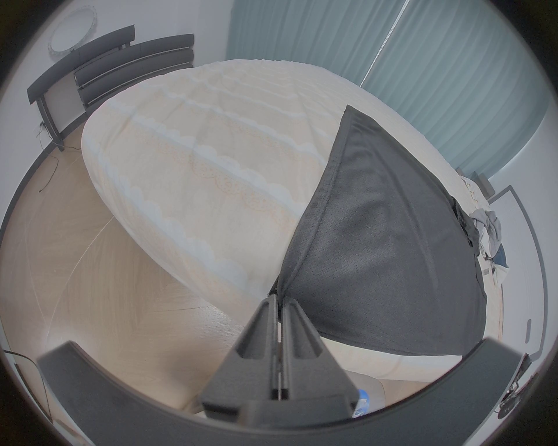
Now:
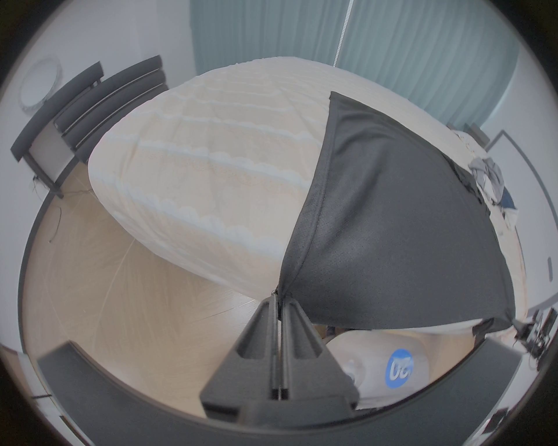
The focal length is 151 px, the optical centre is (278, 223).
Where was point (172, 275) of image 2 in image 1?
[146, 259]
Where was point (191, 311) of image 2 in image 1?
[156, 300]
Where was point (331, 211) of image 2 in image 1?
[314, 246]
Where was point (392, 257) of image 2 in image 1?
[372, 309]
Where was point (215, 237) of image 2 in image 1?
[174, 244]
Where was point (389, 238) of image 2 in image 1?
[374, 288]
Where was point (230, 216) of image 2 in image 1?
[194, 225]
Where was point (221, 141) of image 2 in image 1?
[214, 134]
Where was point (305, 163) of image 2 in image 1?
[299, 180]
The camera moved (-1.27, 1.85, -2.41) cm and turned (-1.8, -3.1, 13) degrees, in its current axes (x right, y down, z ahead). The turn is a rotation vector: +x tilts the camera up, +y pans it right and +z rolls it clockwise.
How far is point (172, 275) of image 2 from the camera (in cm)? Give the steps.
Same point in image 1: (146, 259)
Lens distortion: too large to triangulate
Estimated depth ≈ 47.6 cm
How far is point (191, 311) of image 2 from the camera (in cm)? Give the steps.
Same point in image 1: (156, 300)
Lens distortion: too large to triangulate
Estimated depth ≈ 43.4 cm
